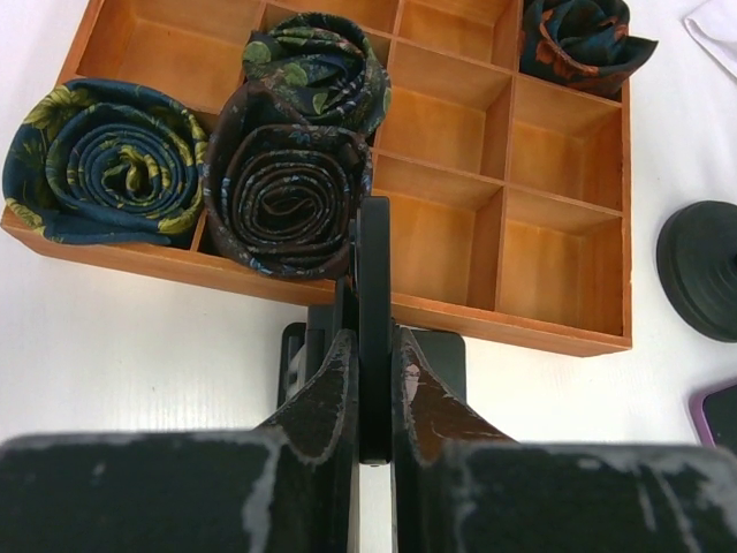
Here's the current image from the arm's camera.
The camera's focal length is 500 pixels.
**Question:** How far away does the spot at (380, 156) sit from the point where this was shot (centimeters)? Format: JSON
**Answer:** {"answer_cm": 29.4}

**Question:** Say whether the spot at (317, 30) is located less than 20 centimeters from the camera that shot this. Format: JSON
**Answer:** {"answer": false}

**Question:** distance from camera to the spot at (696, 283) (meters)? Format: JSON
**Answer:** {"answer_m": 0.354}

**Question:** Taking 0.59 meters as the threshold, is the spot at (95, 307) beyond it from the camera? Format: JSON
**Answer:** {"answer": false}

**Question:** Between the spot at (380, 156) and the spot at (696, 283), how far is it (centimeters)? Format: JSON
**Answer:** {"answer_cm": 25.2}

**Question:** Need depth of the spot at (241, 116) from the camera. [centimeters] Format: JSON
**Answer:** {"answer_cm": 24.7}

